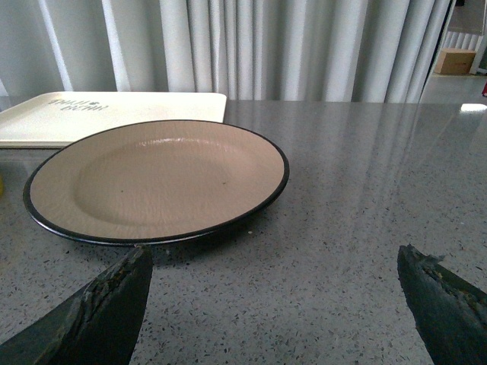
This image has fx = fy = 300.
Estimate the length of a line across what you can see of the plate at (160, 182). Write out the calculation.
Physical size ≈ 21.1 cm
Opposite edges: (24, 189), (288, 175)
Size in the image = √((288 − 24)² + (189 − 175)²) = 264 px
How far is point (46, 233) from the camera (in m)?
0.27
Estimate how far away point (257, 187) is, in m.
0.26
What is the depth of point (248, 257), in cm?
24.3
